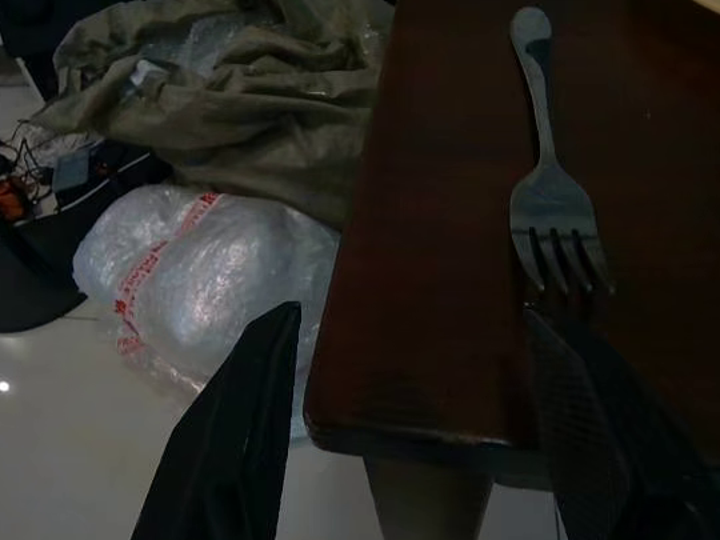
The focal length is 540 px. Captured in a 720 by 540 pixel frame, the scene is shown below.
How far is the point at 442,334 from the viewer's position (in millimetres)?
141

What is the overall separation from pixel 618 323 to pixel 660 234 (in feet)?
0.126

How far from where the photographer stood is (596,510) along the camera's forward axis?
7.9 centimetres

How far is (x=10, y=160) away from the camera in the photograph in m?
1.310

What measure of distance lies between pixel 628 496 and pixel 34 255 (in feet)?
3.846

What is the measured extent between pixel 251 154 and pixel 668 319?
27.36 inches

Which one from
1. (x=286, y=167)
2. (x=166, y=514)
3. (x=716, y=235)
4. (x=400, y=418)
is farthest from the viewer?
(x=286, y=167)

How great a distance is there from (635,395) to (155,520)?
0.067 metres

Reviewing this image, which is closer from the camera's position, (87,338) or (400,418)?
(400,418)

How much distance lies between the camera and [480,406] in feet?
0.416

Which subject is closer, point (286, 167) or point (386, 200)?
point (386, 200)

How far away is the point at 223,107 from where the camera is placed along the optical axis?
2.318ft

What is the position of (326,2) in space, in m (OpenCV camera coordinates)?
(-0.056, -0.436, 0.872)

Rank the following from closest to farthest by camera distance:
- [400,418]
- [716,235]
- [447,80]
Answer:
[400,418], [716,235], [447,80]

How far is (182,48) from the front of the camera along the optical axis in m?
0.857

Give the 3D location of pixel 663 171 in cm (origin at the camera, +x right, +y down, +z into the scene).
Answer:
(9.7, -3.2, 17.5)

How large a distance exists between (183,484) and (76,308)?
1.060m

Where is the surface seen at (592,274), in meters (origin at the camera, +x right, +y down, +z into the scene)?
(0.061, 0.001, 0.144)

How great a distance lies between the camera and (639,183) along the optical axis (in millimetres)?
172

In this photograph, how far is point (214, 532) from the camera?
6.9cm

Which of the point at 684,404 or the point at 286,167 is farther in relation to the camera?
the point at 286,167

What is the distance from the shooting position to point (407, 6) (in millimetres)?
248

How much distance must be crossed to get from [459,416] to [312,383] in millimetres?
37
